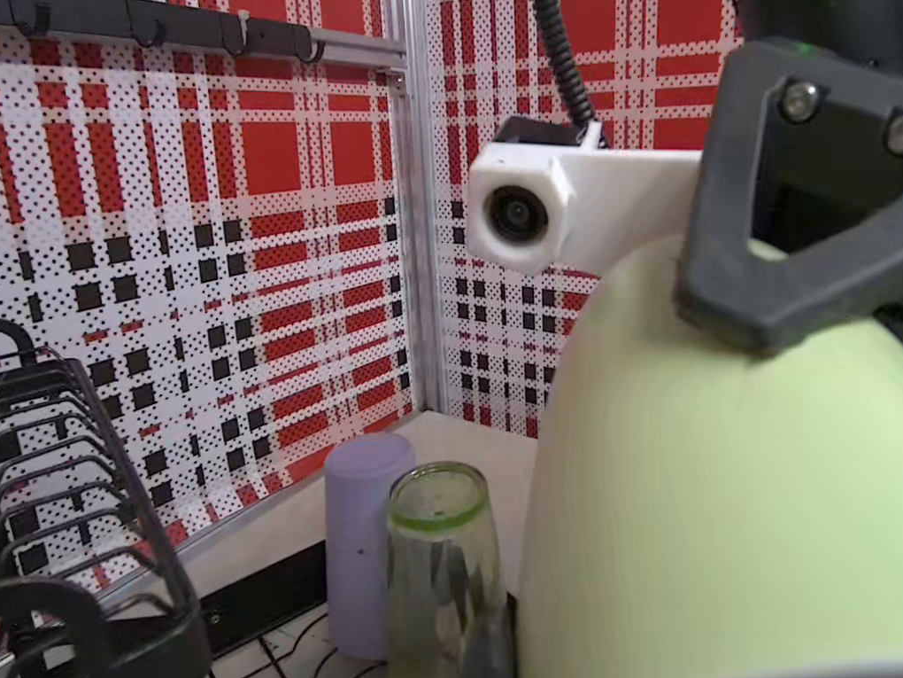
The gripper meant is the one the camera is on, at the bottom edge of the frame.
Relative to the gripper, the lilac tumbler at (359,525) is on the left.
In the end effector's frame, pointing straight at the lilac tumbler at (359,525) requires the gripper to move down.
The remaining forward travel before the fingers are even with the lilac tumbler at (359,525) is 9.4in.
